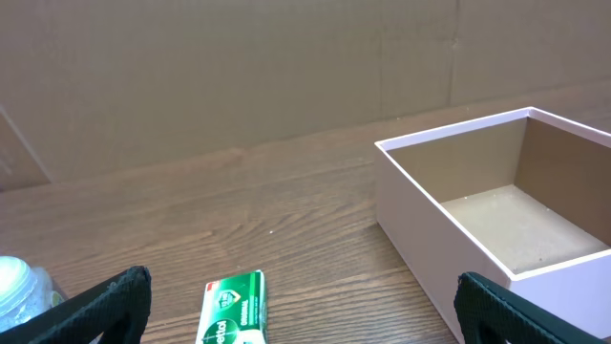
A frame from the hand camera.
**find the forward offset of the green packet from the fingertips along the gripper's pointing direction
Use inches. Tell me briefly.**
Around 4.3 inches to go.

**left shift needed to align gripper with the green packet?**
yes

